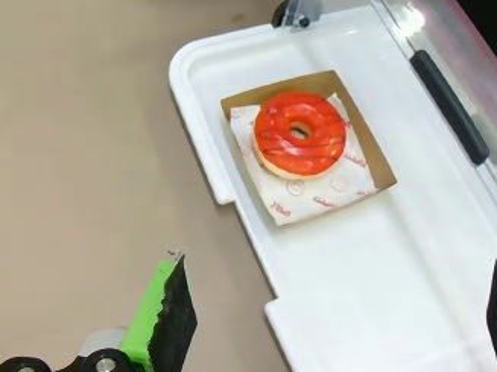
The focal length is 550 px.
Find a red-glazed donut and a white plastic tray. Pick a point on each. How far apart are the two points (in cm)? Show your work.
Red-glazed donut: at (300, 131), depth ≈ 53.1 cm
White plastic tray: at (380, 283), depth ≈ 49.5 cm
Gap in the image plane ≈ 16.0 cm
Depth gap = 53.1 − 49.5 = 3.6 cm
Total distance = √(gap in the image plane² + depth gap²) = √(16.0² + 3.6²) = 16.4 cm
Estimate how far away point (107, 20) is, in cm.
58.2
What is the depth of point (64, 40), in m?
0.56
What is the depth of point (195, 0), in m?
0.63
